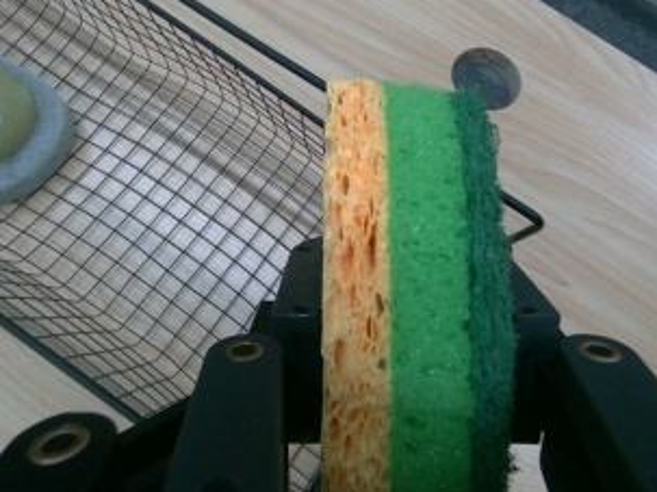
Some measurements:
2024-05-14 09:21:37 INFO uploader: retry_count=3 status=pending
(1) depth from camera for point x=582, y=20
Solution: 108.2 cm
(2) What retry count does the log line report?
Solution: 3 retries
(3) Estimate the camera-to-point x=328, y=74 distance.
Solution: 31.2 cm
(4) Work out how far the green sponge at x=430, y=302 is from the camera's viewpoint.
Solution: 6.9 cm
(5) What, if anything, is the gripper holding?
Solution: The gripper is holding a layered sponge in orange, green and dark green.
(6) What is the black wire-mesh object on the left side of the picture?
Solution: It is a wire mesh basket.
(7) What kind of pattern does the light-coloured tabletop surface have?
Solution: A wood grain pattern
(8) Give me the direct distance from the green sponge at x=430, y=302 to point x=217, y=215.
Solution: 22.7 cm
